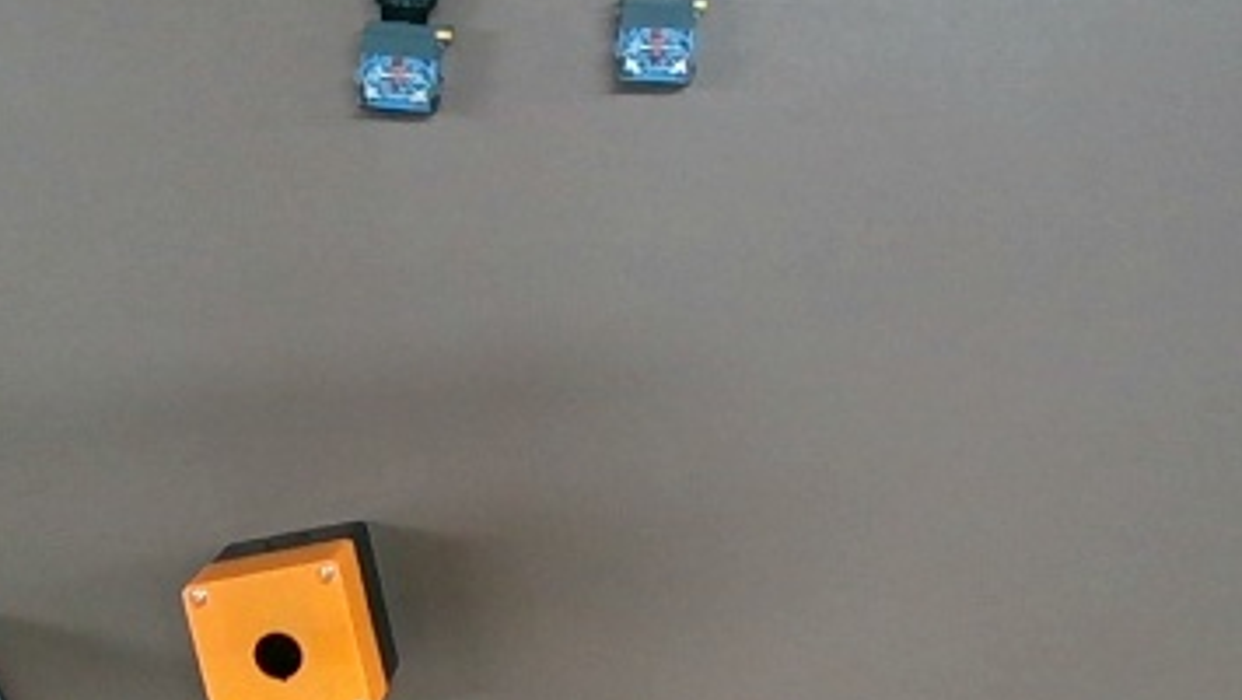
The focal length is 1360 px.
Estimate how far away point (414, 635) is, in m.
0.668
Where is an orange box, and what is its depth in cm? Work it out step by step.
Pixel: (288, 614)
Endpoints: (198, 657), (386, 616)
Size in pixels = sqrt((386 - 198)**2 + (657 - 616)**2) = 192 px
Actual size ~ 8.5 cm
Distance from the camera = focal length * actual size / size in pixels = 1360 * 8.5 / 192 = 60.2 cm
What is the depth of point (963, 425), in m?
0.650
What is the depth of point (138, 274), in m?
0.645
